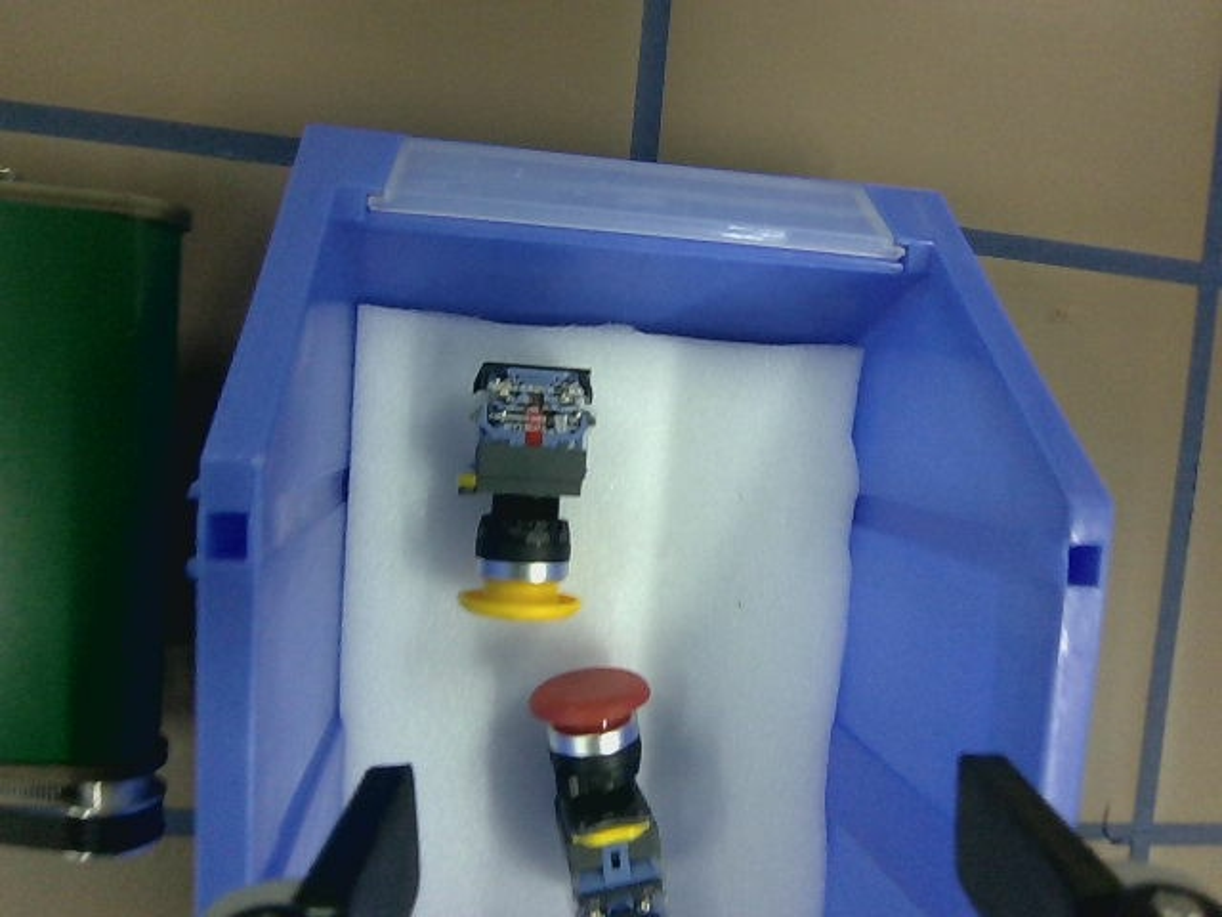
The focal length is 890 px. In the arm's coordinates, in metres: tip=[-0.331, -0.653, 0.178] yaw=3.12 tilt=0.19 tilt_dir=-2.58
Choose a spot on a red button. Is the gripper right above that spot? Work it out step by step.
Red button: at (583, 702)
Going straight down, the gripper lands at: (584, 625)
Offset right in the image ≈ -0.004 m
Offset up in the image ≈ -0.018 m
Image right, in the arm's axes = (cos(yaw), sin(yaw)) = (cos(3.12), sin(3.12)) = (-1.000, 0.022)
Image up, in the arm's axes = (-sin(yaw), cos(yaw)) = (-0.022, -1.000)
Move = offset right · image right + offset up · image up = -0.004 · (-1.000, 0.022) + (-0.018) · (-0.022, -1.000) = (0.004, 0.018) m
New position = tip + move = (-0.331, -0.653) + (0.004, 0.018) = (-0.327, -0.635) m
Length of the move = √(0.004² + 0.018²) = 0.018 m
Lined up (within 0.02 m)? 0.018 < 0.02, so yes
